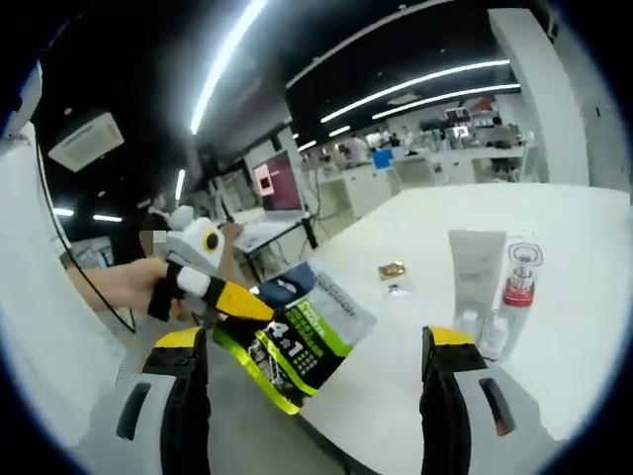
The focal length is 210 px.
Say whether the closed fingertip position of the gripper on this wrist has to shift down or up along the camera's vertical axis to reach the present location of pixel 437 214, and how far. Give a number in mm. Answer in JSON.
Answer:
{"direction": "up", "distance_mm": 145}

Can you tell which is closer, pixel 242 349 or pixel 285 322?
pixel 242 349

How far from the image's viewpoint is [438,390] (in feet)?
0.178

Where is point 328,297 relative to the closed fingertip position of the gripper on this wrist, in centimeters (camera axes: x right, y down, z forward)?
(0.3, -0.1, 6.1)

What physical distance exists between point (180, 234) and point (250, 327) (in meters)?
0.148

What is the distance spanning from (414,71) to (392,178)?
9.711ft

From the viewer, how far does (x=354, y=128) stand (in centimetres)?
479.7

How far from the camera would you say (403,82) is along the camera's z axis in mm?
3362

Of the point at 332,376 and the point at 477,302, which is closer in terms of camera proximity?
the point at 477,302

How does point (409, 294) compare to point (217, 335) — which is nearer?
point (217, 335)

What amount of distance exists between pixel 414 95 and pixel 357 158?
233.8 centimetres

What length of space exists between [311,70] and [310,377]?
3.970m

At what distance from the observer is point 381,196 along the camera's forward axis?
2.689 m

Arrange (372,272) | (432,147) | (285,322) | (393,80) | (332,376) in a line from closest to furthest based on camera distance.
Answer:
1. (285,322)
2. (332,376)
3. (372,272)
4. (393,80)
5. (432,147)

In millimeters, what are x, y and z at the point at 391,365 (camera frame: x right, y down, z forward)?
(112, 182, 246)

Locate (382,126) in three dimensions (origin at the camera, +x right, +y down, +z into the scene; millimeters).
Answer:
(1766, -2867, 4603)

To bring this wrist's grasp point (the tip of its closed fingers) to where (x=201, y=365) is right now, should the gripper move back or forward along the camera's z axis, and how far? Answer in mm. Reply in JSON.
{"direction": "back", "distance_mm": 54}

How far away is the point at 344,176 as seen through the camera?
316.2cm

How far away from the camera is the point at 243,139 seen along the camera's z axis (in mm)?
716

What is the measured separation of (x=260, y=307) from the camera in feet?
0.537

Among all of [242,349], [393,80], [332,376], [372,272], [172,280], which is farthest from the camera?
[393,80]

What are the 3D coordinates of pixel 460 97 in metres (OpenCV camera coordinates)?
(3.382, -3.238, 3.080)

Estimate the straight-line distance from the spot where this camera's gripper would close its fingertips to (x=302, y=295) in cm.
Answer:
5.8

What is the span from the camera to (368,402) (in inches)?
8.02

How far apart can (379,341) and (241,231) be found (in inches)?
28.60

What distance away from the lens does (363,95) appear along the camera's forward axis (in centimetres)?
391.5

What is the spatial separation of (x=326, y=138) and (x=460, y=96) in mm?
3651
